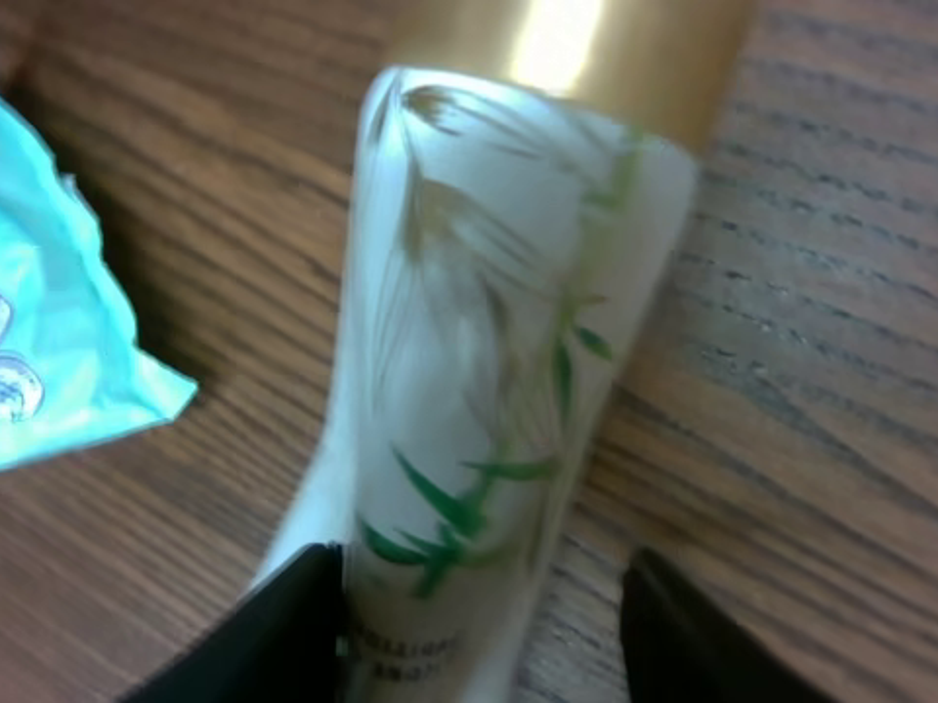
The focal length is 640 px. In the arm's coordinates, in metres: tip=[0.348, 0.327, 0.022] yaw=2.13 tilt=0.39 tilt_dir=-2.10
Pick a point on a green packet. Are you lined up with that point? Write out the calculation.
Green packet: at (10, 379)
Spot straight below the gripper: (479, 581)
Offset right in the image ~ -0.093 m
Offset up in the image ~ 0.026 m
Image right, in the arm's axes = (cos(yaw), sin(yaw)) = (cos(2.13), sin(2.13)) = (-0.531, 0.848)
Image up, in the arm's axes = (-sin(yaw), cos(yaw)) = (-0.848, -0.531)
Move = offset right * image right + offset up * image up = -0.093 * (-0.531, 0.848) + 0.026 * (-0.848, -0.531) = (0.027, -0.093) m
Target = tip + move = (0.348, 0.327) + (0.027, -0.093) = (0.375, 0.234) m
Length of the move = sqrt(0.027**2 + (-0.093)**2) = 0.097 m
Lined up (within 0.02 m)? 0.097 >= 0.02, so no
